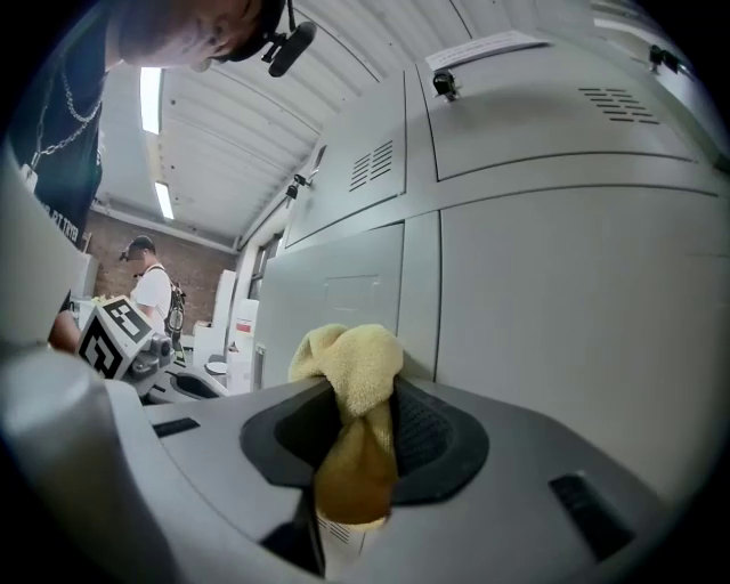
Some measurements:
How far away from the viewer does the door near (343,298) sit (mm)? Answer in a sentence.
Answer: That's 163 millimetres.
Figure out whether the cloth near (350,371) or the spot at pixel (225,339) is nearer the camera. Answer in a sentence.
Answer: The cloth near (350,371) sits closer.
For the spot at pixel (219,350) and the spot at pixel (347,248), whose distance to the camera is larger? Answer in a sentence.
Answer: The spot at pixel (219,350) is the more distant one.
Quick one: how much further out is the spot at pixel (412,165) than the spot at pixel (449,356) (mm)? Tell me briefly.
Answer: 53 millimetres more distance.
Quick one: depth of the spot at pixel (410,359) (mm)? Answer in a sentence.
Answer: The spot at pixel (410,359) sits about 110 millimetres away.
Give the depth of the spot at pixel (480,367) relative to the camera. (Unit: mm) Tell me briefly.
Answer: Around 81 millimetres.
